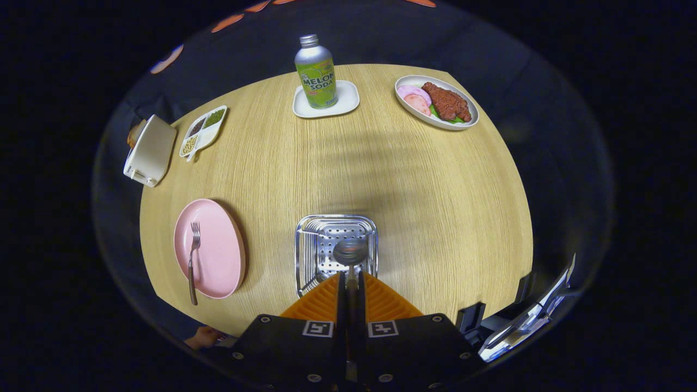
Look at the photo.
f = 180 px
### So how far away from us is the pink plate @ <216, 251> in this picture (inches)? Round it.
That's 9 in.

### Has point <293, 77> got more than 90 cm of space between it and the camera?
no

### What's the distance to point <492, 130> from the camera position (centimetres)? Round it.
Maybe 29 cm.

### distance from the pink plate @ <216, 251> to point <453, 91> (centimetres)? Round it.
They're about 64 cm apart.

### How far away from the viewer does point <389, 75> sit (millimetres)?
The camera is 340 mm from point <389, 75>.

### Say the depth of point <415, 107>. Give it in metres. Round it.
That's 0.28 m.

